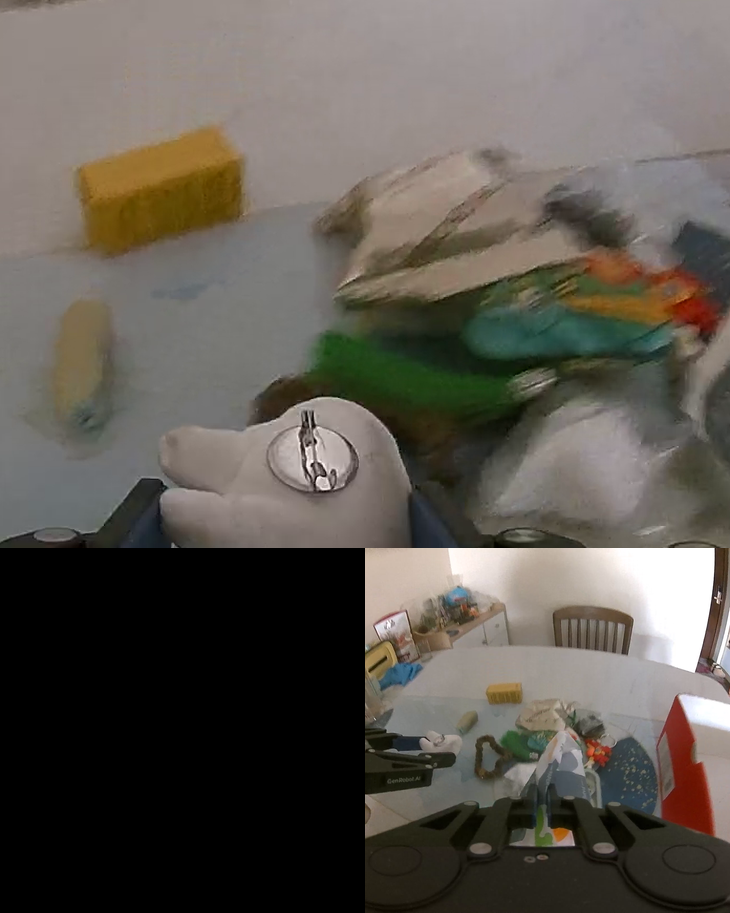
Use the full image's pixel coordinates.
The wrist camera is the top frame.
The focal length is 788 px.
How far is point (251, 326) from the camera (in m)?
0.31
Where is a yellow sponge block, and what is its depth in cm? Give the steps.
Position in the image: (163, 202)
Endpoints: (82, 213), (243, 166)
Span in the image = √((243 - 82)² + (213 - 166)²) = 168 px
Real span ≈ 7.4 cm
Distance = focal length · real span / span in the image = 788 · 7.4 / 168 = 34.7 cm
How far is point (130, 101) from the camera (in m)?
0.44
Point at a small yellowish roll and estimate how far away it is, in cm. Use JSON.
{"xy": [85, 378], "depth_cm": 26.5}
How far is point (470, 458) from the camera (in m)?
0.27
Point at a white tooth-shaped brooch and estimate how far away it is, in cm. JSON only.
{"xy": [298, 503], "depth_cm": 14.4}
